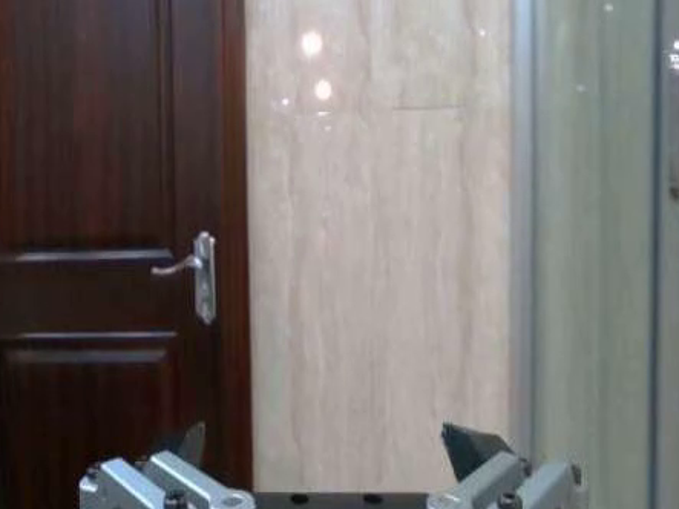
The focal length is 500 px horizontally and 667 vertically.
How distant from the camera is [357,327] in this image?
0.97 metres

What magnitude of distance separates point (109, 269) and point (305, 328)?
18.12 inches

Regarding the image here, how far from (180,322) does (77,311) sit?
237 mm

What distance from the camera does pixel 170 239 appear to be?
3.480ft

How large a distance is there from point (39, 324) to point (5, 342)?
0.288ft

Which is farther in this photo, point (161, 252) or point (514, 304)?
point (161, 252)

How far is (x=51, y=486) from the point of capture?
3.521 feet

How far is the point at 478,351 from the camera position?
975mm

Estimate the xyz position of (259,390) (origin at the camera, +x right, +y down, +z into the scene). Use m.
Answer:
(-0.160, 0.201, 0.969)

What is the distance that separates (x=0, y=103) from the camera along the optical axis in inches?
41.45

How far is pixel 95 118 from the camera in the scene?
105.6cm

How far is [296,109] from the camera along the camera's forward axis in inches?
38.02

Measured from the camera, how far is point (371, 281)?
0.97 meters

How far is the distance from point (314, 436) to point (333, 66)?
0.54 meters

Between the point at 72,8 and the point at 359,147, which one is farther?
the point at 72,8

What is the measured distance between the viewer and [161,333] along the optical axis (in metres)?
1.06

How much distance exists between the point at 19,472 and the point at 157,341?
1.337 feet

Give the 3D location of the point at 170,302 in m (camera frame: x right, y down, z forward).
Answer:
(-0.372, 0.079, 1.063)

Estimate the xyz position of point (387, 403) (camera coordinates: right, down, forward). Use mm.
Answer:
(90, 219, 973)

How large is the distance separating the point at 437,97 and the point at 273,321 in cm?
45.0

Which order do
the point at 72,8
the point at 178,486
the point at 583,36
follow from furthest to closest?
1. the point at 72,8
2. the point at 583,36
3. the point at 178,486

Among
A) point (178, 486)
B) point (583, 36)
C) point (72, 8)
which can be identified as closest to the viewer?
point (178, 486)

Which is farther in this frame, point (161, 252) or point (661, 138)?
point (161, 252)
